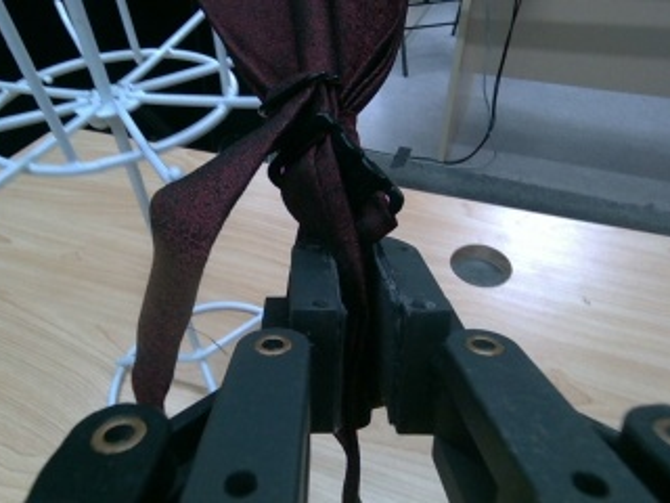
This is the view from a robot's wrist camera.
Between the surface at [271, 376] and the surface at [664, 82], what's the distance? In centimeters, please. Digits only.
160.1
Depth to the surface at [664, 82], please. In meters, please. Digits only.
1.285
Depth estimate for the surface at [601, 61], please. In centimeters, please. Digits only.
130.7
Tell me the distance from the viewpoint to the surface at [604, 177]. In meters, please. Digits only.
1.584
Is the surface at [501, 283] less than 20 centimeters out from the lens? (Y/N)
N
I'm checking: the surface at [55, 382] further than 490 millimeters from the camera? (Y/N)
N
